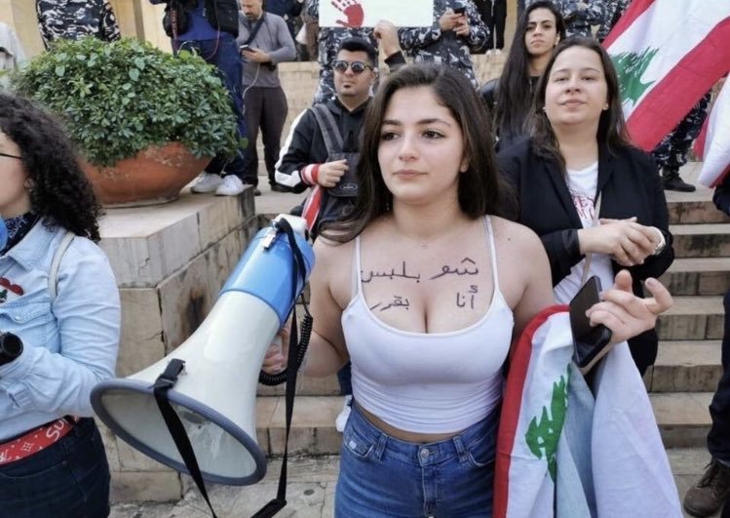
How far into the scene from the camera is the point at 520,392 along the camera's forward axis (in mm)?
1436

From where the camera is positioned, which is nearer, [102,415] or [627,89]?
[102,415]

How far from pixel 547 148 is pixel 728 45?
1.52 meters

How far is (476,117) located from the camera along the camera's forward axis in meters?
1.54

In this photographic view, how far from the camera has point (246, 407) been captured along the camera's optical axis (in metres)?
1.08

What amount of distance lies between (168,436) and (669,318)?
362 centimetres

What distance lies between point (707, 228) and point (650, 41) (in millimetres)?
2149

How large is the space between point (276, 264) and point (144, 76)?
230 centimetres

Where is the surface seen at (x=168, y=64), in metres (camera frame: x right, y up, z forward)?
(-1.08, 1.07, 3.17)

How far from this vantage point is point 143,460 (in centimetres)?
288

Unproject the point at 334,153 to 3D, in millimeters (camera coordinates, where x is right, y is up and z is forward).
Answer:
(-157, 546, 2986)

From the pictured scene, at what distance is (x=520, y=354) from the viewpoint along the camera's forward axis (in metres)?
1.44

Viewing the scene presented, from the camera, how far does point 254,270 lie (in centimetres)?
122

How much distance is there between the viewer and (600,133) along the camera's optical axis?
7.21ft

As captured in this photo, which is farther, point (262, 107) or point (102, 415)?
point (262, 107)

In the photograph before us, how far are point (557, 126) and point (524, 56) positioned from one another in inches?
61.1

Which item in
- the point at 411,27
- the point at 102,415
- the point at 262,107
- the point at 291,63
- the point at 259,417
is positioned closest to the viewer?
the point at 102,415

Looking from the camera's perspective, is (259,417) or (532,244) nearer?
(532,244)

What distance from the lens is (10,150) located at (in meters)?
1.58

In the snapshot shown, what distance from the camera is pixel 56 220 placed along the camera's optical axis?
1.65 meters

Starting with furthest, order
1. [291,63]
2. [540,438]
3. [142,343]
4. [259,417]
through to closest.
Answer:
[291,63] > [259,417] > [142,343] > [540,438]

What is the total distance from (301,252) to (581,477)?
2.93 ft

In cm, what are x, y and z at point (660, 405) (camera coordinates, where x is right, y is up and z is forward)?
(179, -89, 349)
